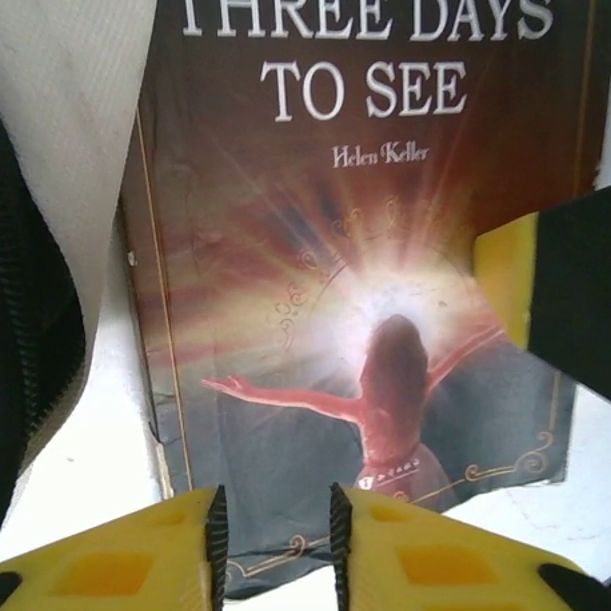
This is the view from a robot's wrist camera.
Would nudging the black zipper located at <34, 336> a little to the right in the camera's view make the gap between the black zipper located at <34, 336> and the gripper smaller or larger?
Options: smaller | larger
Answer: smaller
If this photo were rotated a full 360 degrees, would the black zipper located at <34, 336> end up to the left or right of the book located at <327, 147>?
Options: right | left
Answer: left
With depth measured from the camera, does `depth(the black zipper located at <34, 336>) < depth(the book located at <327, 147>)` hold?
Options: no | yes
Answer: yes
